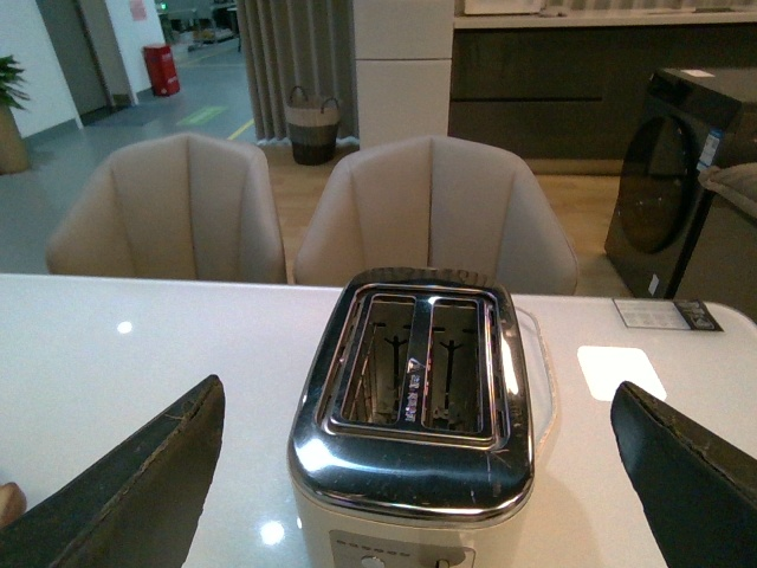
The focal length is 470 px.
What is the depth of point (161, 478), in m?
0.075
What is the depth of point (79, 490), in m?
0.067
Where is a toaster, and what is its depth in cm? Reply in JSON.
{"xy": [411, 449], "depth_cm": 27.8}
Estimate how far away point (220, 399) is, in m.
0.098
